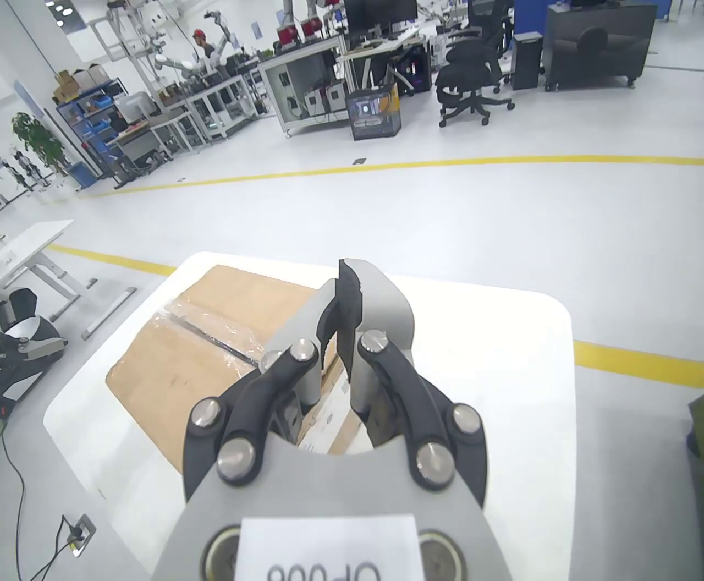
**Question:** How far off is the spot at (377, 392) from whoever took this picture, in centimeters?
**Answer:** roughly 8.6 centimeters

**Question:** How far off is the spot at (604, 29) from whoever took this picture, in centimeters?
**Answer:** roughly 198.5 centimeters

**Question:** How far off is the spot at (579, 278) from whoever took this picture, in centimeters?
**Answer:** roughly 108.9 centimeters

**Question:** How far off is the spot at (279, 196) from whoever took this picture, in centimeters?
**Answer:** roughly 240.7 centimeters

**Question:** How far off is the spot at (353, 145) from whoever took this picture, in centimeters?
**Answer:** roughly 276.5 centimeters

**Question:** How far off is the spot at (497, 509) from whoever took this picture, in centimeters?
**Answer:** roughly 27.8 centimeters

